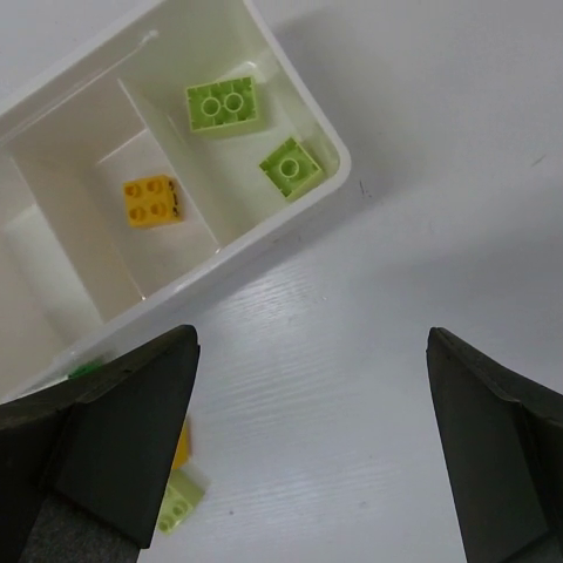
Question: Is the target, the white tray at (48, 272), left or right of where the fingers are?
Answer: left

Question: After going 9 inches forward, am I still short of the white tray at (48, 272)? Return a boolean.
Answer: false

